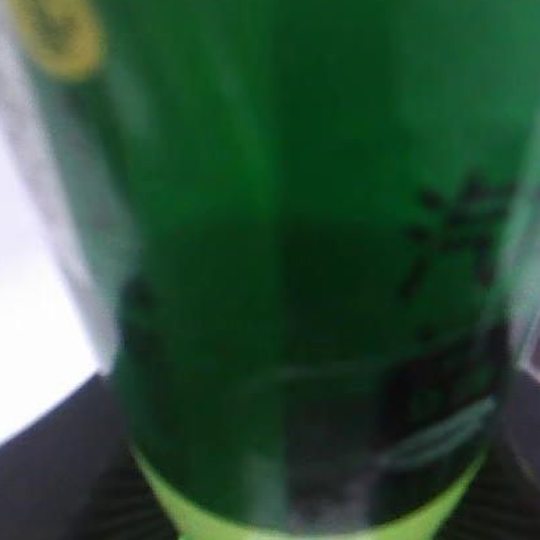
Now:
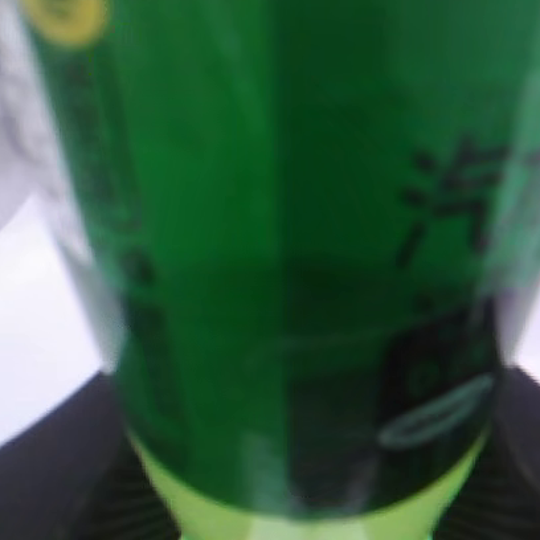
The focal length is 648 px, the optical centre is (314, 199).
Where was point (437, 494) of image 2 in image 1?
moved
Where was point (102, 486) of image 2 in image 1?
on the gripper
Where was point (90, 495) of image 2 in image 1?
on the gripper
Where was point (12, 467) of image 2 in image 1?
on the gripper
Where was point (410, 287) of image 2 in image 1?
on the gripper
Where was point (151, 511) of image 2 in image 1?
on the gripper
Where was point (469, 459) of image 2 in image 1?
on the gripper
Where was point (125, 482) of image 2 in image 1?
on the gripper
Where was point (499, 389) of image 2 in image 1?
on the gripper
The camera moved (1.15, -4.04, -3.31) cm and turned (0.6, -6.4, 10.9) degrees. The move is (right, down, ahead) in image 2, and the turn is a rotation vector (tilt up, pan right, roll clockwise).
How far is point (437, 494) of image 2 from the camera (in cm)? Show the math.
Match in image 1: it moved, so can't triangulate
Depth ≈ 8.2 cm
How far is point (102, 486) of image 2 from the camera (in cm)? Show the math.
Match in image 1: it moves with the camera, so can't triangulate
Depth ≈ 6.3 cm
